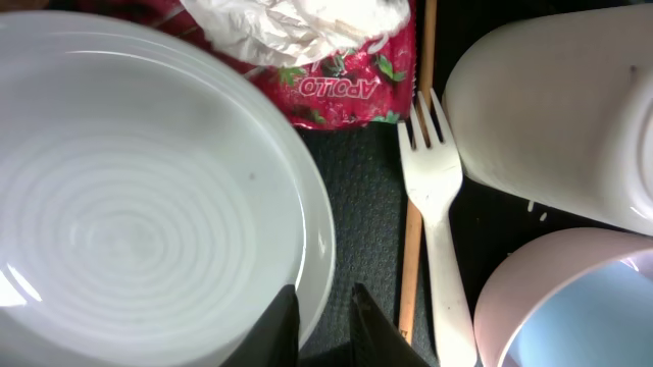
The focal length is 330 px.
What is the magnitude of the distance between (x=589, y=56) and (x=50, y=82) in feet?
0.604

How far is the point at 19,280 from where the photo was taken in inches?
6.14

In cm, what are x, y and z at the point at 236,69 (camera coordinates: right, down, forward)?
(-3.8, -4.7, 13.6)

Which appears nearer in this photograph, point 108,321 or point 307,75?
point 307,75

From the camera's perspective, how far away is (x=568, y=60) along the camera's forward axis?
3.63 inches

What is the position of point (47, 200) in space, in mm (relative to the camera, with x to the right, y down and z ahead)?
(-126, 7, 148)

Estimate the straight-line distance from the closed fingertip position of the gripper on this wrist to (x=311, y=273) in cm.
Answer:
7.0

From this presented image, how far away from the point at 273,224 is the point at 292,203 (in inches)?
0.56

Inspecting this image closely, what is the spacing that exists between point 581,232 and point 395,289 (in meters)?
0.093

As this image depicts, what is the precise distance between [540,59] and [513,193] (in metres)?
0.051

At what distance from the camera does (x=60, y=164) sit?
144 mm

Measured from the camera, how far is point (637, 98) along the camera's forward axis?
0.074 meters

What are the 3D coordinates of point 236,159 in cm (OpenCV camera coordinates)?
(-4.1, -1.1, 14.9)

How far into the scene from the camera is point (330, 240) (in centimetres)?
15.9

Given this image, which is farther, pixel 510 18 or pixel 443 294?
pixel 443 294

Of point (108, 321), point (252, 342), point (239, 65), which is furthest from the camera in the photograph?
point (108, 321)

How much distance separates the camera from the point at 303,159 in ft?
0.486

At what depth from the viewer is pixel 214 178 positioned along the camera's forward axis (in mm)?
152

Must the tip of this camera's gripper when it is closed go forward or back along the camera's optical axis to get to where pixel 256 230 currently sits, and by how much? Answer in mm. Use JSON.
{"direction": "forward", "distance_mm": 64}

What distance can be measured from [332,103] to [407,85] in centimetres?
3.3

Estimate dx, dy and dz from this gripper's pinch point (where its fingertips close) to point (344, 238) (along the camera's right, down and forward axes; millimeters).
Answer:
(10, -6, 75)

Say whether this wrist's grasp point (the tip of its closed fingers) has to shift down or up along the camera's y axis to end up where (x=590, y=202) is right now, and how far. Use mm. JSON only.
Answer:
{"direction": "up", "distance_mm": 29}

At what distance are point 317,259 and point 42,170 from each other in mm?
130

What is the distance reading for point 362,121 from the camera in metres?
0.143

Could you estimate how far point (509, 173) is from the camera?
11.8 centimetres

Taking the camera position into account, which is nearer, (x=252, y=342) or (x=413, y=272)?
(x=252, y=342)

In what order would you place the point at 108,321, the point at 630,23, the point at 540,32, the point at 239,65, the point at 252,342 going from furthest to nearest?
the point at 108,321, the point at 239,65, the point at 540,32, the point at 630,23, the point at 252,342
